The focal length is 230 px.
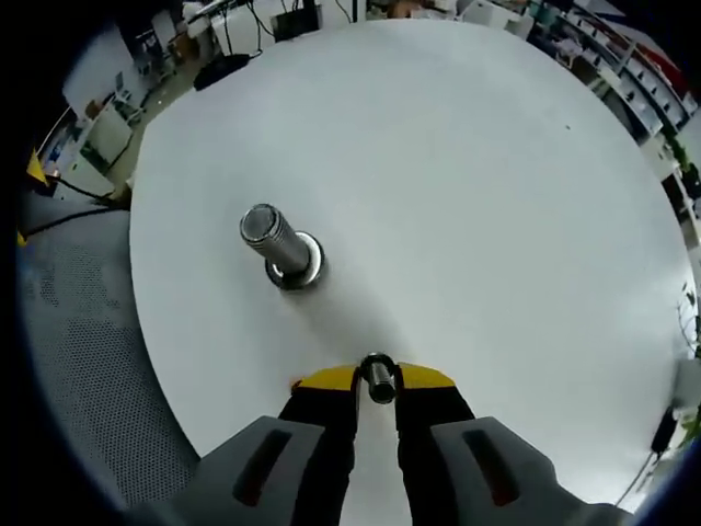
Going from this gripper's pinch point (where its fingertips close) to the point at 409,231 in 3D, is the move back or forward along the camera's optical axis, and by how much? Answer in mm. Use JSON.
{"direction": "forward", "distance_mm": 25}

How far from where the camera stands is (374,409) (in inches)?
4.73

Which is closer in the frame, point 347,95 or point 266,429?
point 266,429

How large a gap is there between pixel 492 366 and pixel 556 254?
11.1cm

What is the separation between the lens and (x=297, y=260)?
4.59 inches

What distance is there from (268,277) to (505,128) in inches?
10.63

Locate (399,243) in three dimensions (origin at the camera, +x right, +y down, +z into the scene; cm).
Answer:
(2.0, -1.2, 15.0)

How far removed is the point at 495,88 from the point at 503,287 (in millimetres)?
291

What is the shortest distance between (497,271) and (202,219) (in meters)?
0.236

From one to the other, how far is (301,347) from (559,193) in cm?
26.7

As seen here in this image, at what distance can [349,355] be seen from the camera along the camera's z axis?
0.130 metres

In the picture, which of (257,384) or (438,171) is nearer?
(257,384)

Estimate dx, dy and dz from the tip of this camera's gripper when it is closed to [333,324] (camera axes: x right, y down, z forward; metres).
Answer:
(-0.032, -0.018, 0.008)

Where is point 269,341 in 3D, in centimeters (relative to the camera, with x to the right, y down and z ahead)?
(-6.2, 5.0, 13.2)

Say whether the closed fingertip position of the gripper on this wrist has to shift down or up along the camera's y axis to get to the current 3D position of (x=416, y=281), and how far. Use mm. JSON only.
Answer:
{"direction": "up", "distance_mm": 44}

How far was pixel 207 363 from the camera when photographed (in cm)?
12.5

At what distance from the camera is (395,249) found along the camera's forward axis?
0.490 feet

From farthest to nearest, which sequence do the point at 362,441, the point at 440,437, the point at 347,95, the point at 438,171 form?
1. the point at 347,95
2. the point at 438,171
3. the point at 362,441
4. the point at 440,437

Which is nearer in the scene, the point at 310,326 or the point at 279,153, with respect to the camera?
the point at 310,326

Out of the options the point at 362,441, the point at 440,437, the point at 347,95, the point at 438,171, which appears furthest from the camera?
the point at 347,95

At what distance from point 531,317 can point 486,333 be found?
0.042 meters

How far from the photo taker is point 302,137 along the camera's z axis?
0.180 meters

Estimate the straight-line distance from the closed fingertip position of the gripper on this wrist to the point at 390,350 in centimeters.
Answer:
0.5

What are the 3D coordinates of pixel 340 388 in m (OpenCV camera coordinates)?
(-0.011, 0.049, 0.081)

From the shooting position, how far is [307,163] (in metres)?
0.171

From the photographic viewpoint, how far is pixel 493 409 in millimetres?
117

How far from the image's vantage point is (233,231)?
0.504 ft
